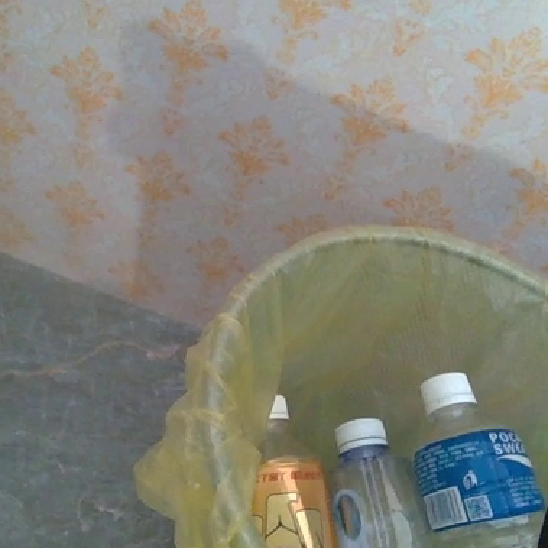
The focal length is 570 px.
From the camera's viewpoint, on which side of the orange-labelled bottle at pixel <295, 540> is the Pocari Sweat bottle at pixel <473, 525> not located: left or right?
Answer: left
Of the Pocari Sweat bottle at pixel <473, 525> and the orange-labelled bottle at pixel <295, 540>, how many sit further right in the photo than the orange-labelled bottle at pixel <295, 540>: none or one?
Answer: one
